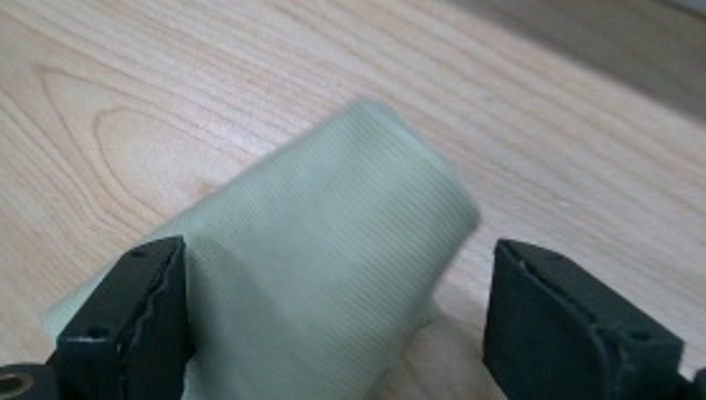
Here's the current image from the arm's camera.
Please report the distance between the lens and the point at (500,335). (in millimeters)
approximately 96 millimeters
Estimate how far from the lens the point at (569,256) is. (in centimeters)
approximately 13.0 centimeters
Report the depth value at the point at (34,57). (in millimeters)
approximately 168 millimeters
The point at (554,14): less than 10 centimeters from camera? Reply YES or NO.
NO
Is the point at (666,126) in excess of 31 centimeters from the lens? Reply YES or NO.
NO
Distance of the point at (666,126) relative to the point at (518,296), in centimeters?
approximately 7.4 centimeters
